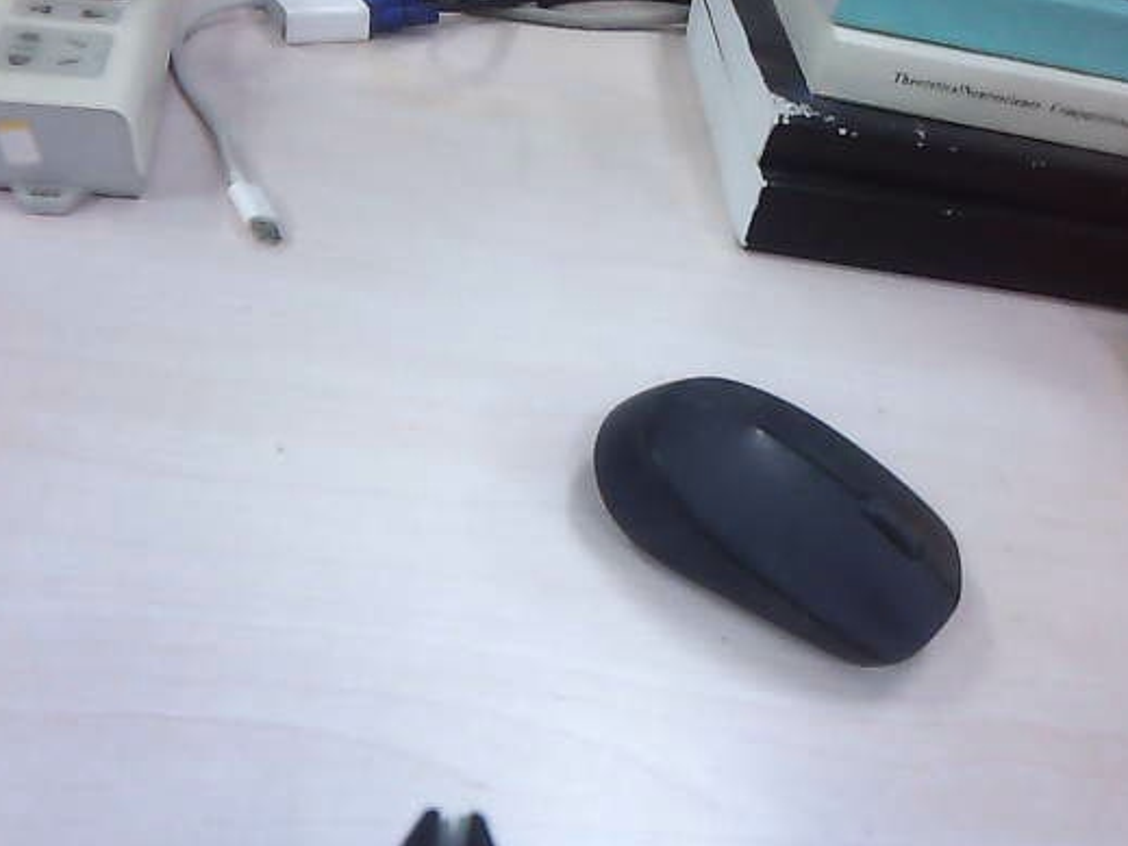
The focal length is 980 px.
The black mouse @ column 779, row 520, as compared with the stacked books @ column 966, row 105, is found further to the left in the image.
In image terms, the vertical direction the black mouse @ column 779, row 520 must move to reach the stacked books @ column 966, row 105 is up.
the stacked books @ column 966, row 105 is the destination; in depth from the camera, the black mouse @ column 779, row 520 goes farther
